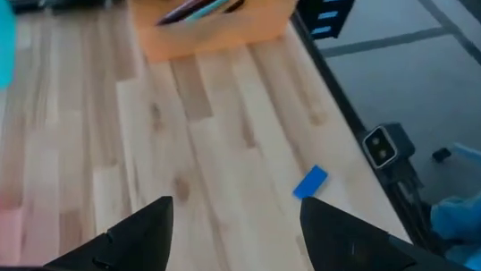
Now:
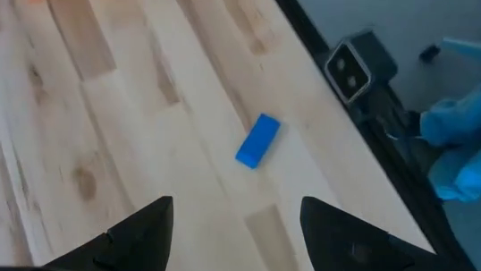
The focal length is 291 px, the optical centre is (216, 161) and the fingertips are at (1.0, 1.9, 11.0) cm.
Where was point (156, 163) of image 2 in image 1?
[235, 186]
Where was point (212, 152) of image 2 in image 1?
[276, 186]
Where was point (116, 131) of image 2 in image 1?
[208, 159]
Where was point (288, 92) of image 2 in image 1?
[334, 154]
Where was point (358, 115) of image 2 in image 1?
[384, 179]
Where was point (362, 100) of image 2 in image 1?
[388, 168]
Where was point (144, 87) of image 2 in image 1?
[231, 132]
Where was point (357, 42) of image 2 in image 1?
[388, 128]
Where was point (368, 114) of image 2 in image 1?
[392, 179]
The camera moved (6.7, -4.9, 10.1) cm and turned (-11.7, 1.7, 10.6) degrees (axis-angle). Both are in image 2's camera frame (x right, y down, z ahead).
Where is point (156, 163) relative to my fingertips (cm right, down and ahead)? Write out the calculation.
Same point in image 1: (235, 186)
Lens distortion: small
Corrected for the turn = (235, 186) rotated by (11.7, -1.7, -10.6) degrees = (225, 124)
Disparity in x = 225 - 156 = 69 px
Pixels from centre = 225 - 216 = 9 px
Depth = (focal length * move right - pixels from centre * move ahead) / disparity = (291 * 6.7 - 9 * 10.1) / 69 = (1949.7 - 90.9) / 69 = 1858.8 / 69 = 26.9 cm
Right of the camera = (x - centre x) * depth / focal length = (156 - 216) * 26.9 / 291 = -5.5 cm
Down from the camera = (y - centre y) * depth / focal length = (163 - 161) * 26.9 / 291 = 0.2 cm
Offset = (right, down, depth) - fingertips = (-5.5, 0.2, 26.9) - (1.0, 1.9, 11.0) = (-6.5, -1.7, 15.9) cm
Between the fingers? no
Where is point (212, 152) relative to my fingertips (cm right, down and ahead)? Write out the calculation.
Same point in image 1: (276, 186)
Lens distortion: small
Corrected for the turn = (276, 186) rotated by (11.7, -1.7, -10.6) degrees = (266, 116)
Disparity in x = 266 - 212 = 54 px
Pixels from centre = 266 - 216 = 50 px
Depth = (focal length * move right - pixels from centre * move ahead) / disparity = (291 * 6.7 - 50 * 10.1) / 54 = (1949.7 - 505) / 54 = 1444.7 / 54 = 26.8 cm
Right of the camera = (x - centre x) * depth / focal length = (212 - 216) * 26.8 / 291 = -0.4 cm
Down from the camera = (y - centre y) * depth / focal length = (152 - 161) * 26.8 / 291 = -0.8 cm
Offset = (right, down, depth) - fingertips = (-0.4, -0.8, 26.8) - (1.0, 1.9, 11.0) = (-1.4, -2.7, 15.8) cm
Between the fingers? no
